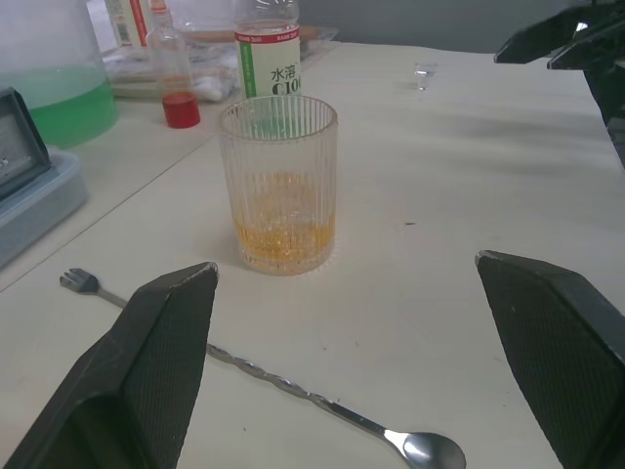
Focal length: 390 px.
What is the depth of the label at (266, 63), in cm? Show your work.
Actual size ≈ 5.7 cm
Opposite edges: (239, 65), (299, 61)
Size in the image = √((299 − 239)² + (65 − 61)²) = 60 px
Depth = focal length × actual size / size in the image = 390 × 5.7 / 60 = 37.0 cm
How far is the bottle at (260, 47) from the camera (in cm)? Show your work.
Actual size ≈ 5.7 cm
Opposite edges: (238, 49), (299, 46)
Size in the image = √((299 − 238)² + (49 − 46)²) = 61 px
Depth = focal length × actual size / size in the image = 390 × 5.7 / 61 = 36.4 cm
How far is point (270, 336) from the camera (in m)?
0.21
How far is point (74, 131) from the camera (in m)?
0.39
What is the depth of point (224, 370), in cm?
19.6
